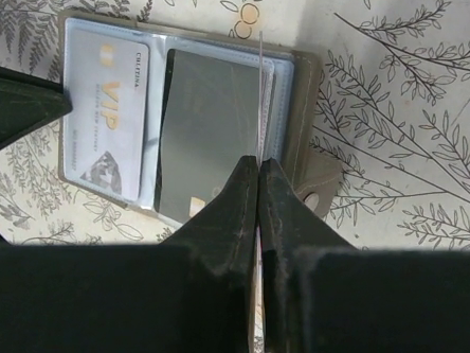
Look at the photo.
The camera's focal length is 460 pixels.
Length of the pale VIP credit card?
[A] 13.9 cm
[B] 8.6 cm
B

